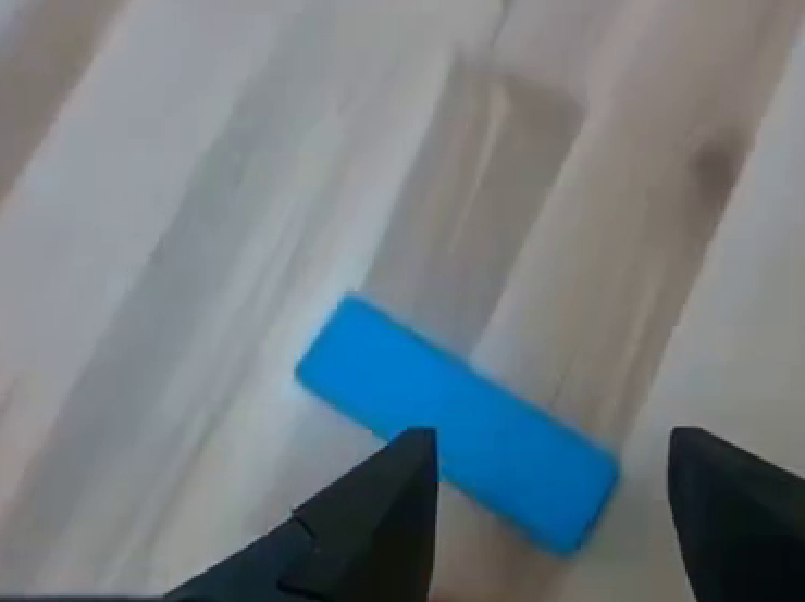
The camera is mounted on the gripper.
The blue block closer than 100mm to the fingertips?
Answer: Yes.
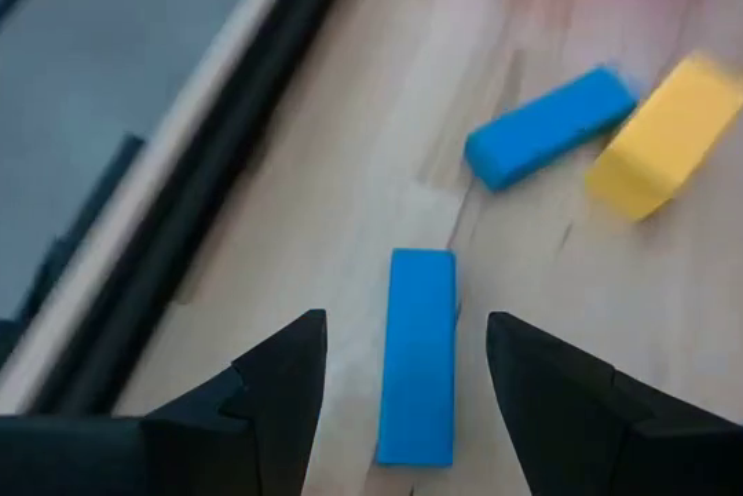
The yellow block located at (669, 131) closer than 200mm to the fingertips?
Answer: Yes.
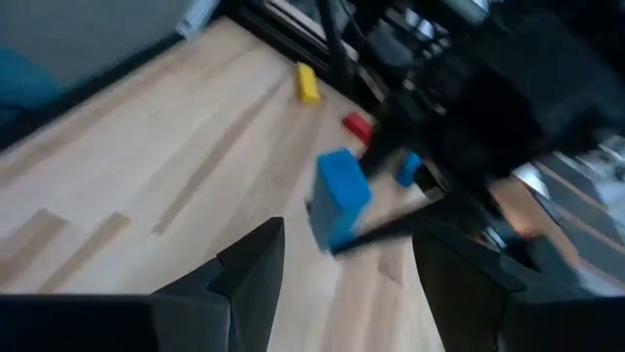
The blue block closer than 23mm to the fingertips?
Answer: No.
